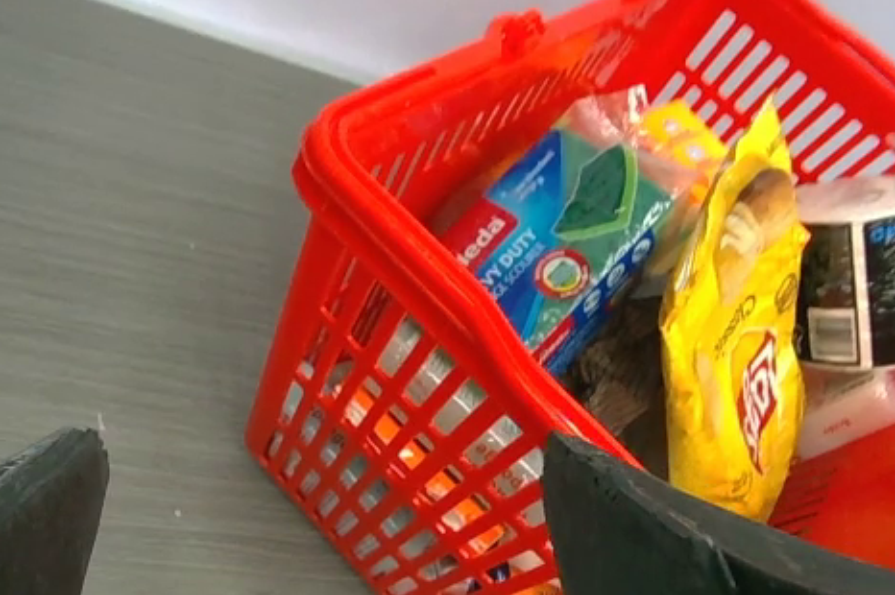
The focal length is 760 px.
Input: How far does the hand have to reach forward to get level with the yellow crisp bag at pixel [734, 396], in centimeters? Digits only.
Output: 16.2
Input: Lateral offset, tool tip to the yellow crisp bag at pixel [734, 396], in centimeters? Digits only. Positive means right.
Output: 22.2
